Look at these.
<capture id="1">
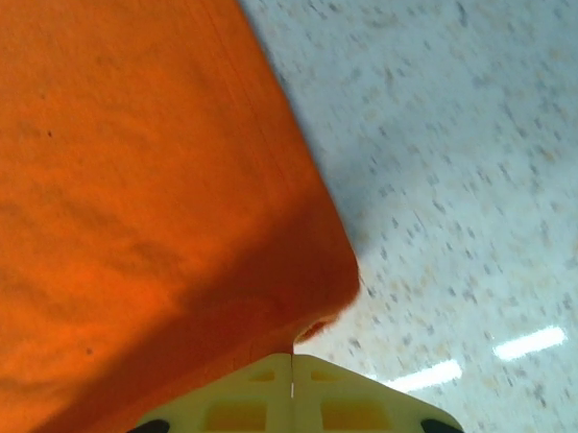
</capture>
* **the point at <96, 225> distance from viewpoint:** 7.4 in
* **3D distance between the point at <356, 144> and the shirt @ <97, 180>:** 4.7 in
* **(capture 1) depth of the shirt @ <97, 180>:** 7.4 in
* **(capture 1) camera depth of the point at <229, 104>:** 6.6 in
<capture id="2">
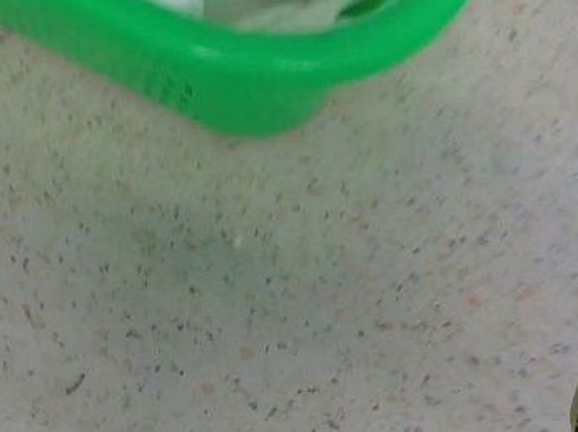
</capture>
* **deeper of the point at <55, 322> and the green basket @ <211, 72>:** the point at <55, 322>
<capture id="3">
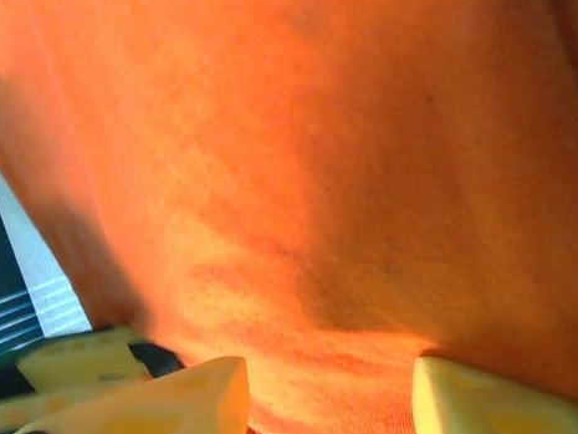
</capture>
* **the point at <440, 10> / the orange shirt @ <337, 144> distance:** 1.3 in
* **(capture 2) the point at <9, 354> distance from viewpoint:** 8.5 in
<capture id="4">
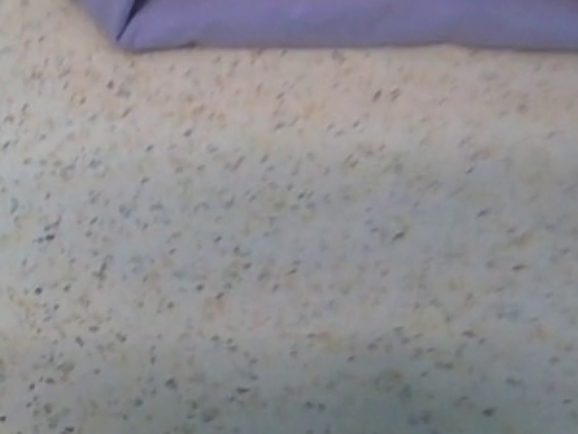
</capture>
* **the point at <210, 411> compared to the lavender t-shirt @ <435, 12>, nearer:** the point at <210, 411>
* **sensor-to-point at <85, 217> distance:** 9.5 in
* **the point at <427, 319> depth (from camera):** 9.0 in
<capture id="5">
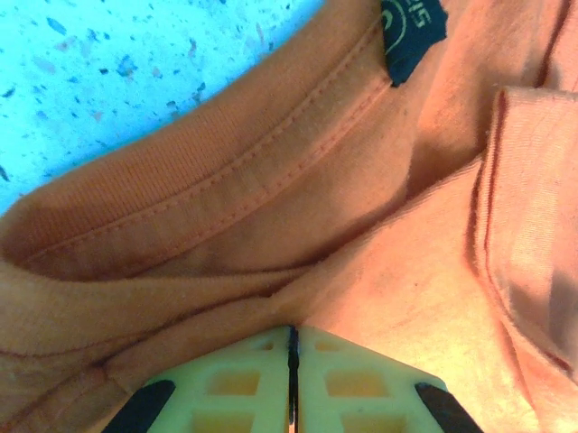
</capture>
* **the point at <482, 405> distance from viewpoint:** 5.3 in
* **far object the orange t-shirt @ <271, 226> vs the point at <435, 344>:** the point at <435, 344>
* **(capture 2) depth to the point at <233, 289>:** 9.3 in
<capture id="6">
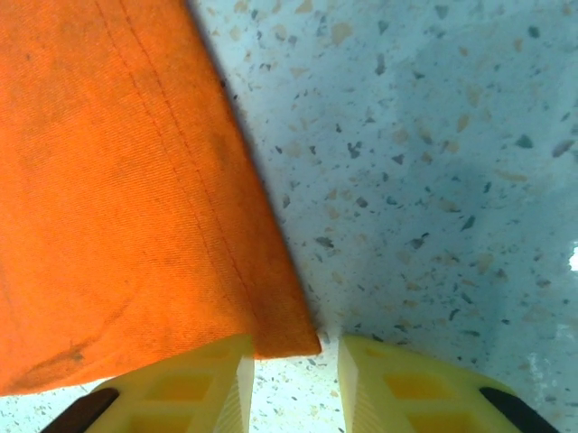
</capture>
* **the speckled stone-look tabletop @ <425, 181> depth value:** 2.8 in
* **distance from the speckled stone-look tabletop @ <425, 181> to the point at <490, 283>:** 1.0 in
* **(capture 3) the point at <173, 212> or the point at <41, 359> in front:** the point at <173, 212>
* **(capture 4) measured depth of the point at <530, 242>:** 9.8 in
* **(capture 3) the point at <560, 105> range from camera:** 2.6 in
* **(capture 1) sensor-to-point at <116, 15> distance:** 7.0 in
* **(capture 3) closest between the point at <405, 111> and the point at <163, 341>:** the point at <405, 111>
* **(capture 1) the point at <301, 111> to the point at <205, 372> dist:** 4.7 in
